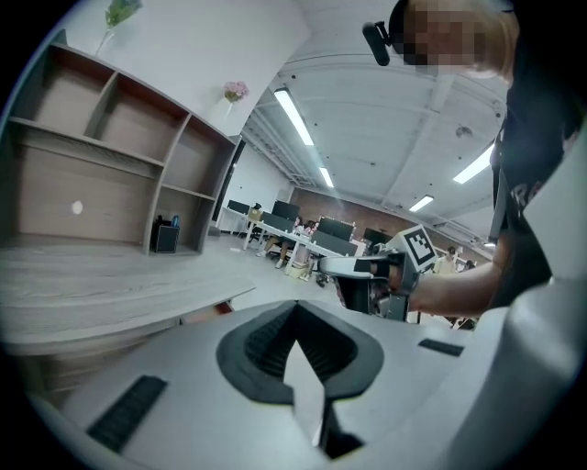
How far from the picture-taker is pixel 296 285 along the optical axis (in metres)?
2.02

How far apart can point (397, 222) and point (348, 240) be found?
263.1cm

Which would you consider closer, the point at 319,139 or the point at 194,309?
the point at 194,309

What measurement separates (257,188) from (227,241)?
168.7 centimetres

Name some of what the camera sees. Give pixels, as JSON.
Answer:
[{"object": "desk", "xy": [110, 285]}]

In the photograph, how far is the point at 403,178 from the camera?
7.297 ft

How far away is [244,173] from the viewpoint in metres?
3.12

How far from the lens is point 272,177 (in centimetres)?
393.0

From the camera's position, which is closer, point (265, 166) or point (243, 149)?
point (243, 149)

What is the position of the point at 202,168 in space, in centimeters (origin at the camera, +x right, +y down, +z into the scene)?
(-41.7, -29.9, 51.7)

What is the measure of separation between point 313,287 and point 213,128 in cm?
220.8

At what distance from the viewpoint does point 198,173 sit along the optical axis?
51.3cm

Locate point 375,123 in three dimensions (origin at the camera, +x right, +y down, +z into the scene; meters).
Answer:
(1.063, -1.499, 1.412)

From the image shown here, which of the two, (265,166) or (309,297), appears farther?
(265,166)

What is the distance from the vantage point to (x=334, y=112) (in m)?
1.51

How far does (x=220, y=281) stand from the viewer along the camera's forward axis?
42.6 cm

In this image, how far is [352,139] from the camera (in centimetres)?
191.7

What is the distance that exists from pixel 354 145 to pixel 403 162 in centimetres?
89.9
